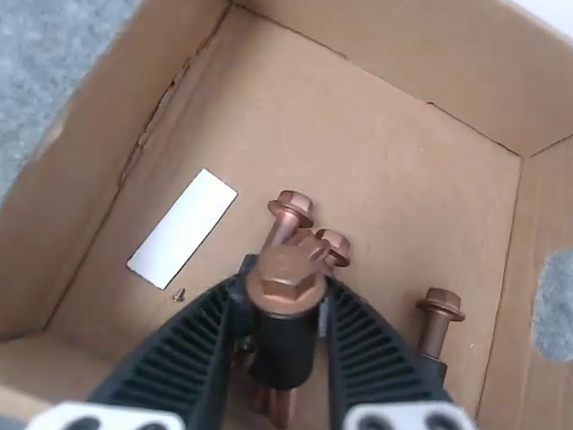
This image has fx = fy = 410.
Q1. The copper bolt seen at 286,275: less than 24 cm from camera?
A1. Yep

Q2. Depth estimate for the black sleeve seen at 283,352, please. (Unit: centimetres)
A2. Depth: 11.9 cm.

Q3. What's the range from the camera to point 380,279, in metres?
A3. That's 0.189 m.

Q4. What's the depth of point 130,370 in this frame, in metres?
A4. Its depth is about 0.086 m.

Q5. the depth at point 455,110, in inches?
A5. Looks like 8.7 in.

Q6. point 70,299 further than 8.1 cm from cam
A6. Yep

